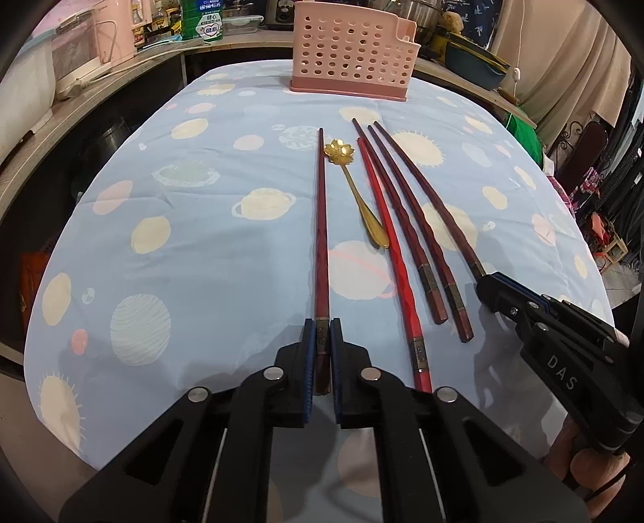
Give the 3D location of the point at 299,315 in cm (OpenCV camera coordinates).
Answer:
(-1.3, 3.0, 13.2)

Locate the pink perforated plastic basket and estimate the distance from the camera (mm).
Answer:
[349,52], 248 mm

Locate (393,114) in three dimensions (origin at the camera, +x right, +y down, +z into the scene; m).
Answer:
(0.095, -0.194, 0.277)

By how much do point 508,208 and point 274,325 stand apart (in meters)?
0.256

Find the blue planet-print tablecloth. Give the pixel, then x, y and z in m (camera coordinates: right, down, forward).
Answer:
[209, 225], at (-0.078, -0.024, 0.157)

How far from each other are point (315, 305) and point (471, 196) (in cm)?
18.9

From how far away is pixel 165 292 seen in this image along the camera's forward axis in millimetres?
128

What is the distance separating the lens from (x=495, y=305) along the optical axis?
132mm

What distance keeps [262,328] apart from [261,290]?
0.023 meters

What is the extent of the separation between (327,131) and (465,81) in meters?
0.645

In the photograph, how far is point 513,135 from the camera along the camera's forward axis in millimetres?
650

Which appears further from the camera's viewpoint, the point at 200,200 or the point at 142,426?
the point at 200,200

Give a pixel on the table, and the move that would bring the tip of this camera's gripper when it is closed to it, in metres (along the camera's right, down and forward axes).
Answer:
(181, 241), offset (-0.095, -0.048, 0.017)

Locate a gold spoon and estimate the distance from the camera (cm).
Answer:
(358, 192), 18.8 cm

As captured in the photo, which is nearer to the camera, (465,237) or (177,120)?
(465,237)

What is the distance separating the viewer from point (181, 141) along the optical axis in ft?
0.692

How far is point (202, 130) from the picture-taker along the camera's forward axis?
22.3cm

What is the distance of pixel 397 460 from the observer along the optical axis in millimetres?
39

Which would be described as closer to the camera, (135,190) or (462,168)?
(135,190)

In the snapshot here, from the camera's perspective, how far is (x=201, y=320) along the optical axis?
0.403 feet

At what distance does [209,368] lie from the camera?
0.362ft
